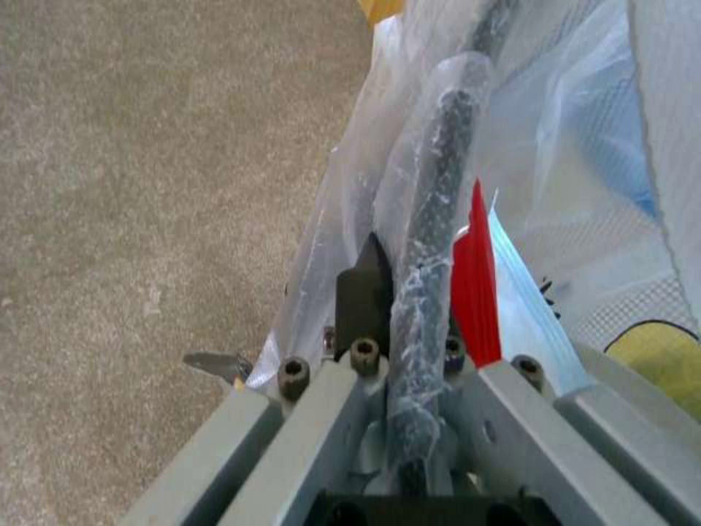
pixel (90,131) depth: 40 centimeters
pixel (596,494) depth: 6 centimeters
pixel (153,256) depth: 38 centimeters
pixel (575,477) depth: 6 centimeters
